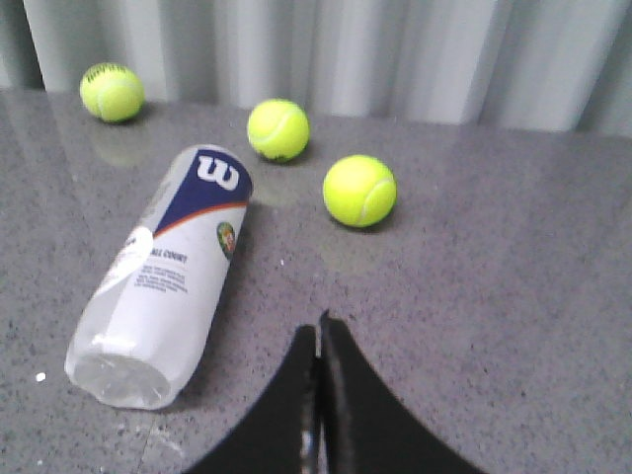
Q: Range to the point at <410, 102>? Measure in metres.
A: 0.688 m
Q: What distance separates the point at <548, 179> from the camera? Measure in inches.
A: 21.8 in
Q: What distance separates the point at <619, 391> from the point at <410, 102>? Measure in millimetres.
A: 462 mm
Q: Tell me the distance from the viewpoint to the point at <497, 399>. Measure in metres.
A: 0.323 m
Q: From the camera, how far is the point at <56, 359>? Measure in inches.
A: 12.7 in
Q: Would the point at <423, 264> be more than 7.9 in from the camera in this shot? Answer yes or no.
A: Yes
